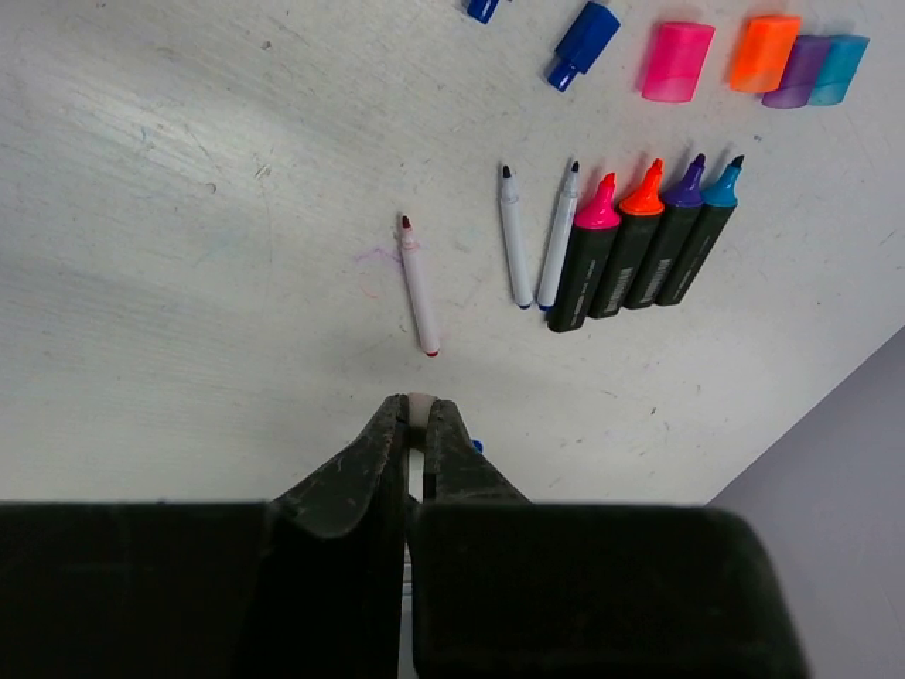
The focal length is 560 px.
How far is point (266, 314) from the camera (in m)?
0.257
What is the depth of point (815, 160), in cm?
34.4
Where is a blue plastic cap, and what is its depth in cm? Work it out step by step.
Position in the image: (596, 27)
Opposite edges: (565, 36), (596, 58)
Size in the image = sqrt((596 - 565)^2 + (58 - 36)^2) = 38 px
True size: about 1.6 cm
Depth = focal length * true size / size in the image = 560 * 1.6 / 38 = 23.6 cm
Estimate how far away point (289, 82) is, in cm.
19.9
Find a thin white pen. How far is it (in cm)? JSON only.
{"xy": [567, 204], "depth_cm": 27.7}
